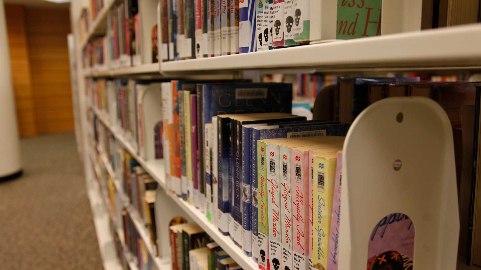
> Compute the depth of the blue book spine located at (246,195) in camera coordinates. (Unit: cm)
77.5 centimeters
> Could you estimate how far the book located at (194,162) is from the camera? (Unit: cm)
98.3 centimeters
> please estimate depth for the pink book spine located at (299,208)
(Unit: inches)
26.1 inches
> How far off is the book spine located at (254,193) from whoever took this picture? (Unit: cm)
75.5 centimeters
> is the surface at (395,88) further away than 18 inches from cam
yes
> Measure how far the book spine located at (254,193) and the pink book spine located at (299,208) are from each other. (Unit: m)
0.108 meters
